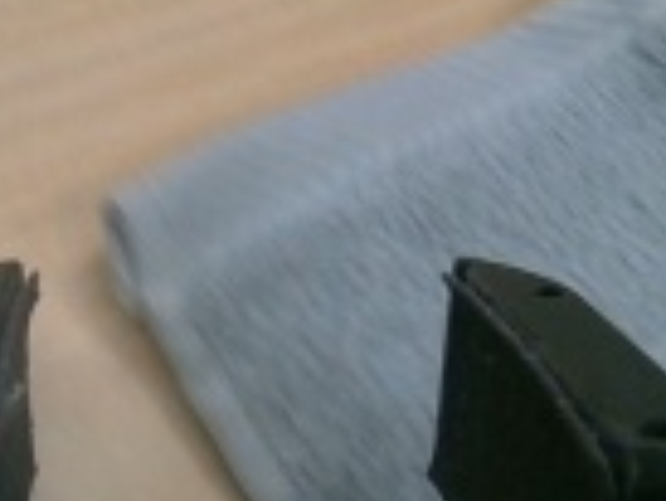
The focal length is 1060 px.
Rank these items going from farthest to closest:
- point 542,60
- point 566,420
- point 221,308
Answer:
point 542,60
point 221,308
point 566,420

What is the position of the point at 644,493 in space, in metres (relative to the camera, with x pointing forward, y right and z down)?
(0.074, 0.020, 0.016)

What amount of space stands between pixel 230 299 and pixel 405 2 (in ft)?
0.239

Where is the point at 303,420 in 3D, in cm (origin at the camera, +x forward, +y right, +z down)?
(11.9, -0.4, 1.9)

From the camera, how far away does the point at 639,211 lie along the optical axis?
0.176 metres

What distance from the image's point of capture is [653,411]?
0.078 m

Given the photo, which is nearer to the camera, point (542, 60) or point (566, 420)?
point (566, 420)

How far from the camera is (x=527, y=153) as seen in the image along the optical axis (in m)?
0.171

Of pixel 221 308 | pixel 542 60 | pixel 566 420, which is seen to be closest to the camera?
pixel 566 420

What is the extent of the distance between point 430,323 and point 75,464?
0.158 ft

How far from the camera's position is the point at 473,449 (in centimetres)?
9.6

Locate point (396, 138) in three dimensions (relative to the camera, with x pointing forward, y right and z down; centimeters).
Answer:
(16.0, 0.9, -1.6)

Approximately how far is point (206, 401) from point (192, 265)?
0.059ft

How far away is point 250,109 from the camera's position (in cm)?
15.4

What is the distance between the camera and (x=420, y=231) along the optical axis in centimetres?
15.0

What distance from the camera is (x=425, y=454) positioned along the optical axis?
4.63 inches

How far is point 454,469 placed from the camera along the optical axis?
0.331 feet

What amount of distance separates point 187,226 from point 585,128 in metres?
0.075

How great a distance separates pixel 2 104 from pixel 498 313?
74mm

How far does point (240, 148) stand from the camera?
0.146 meters

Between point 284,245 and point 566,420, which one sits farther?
point 284,245
